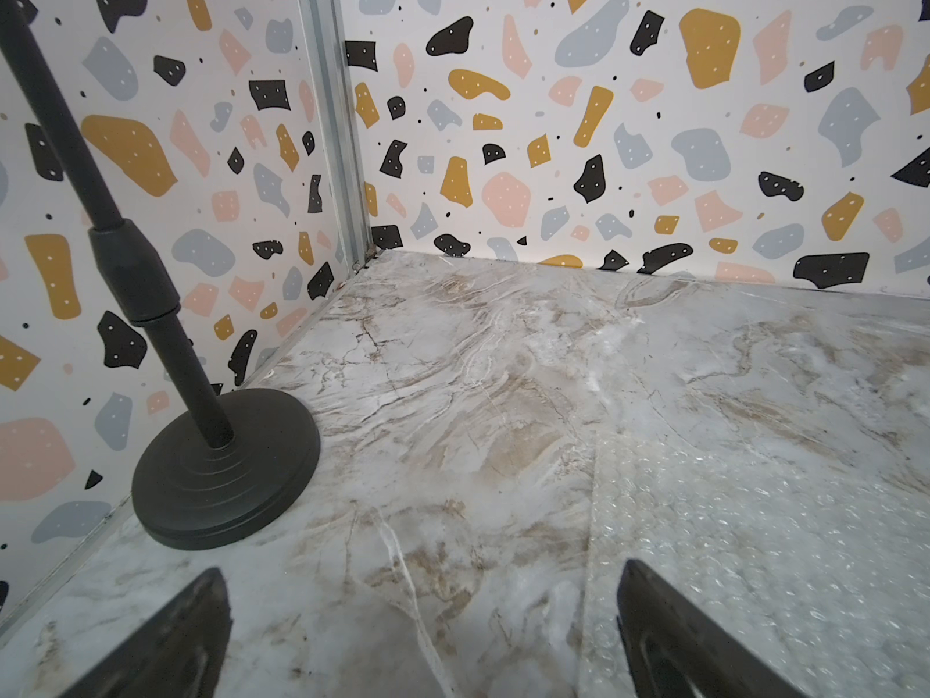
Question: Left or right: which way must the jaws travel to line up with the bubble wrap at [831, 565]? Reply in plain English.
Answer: In the photo, the bubble wrap is found to the right of the gripper.

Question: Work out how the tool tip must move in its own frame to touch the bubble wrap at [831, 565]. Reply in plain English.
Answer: Using the gripper's own axes, the move from the fingertips to the bubble wrap at [831, 565] is 7.9 inches to the right, 3.2 inches down and 2.6 inches forward.

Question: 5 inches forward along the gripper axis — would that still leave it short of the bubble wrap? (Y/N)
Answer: N

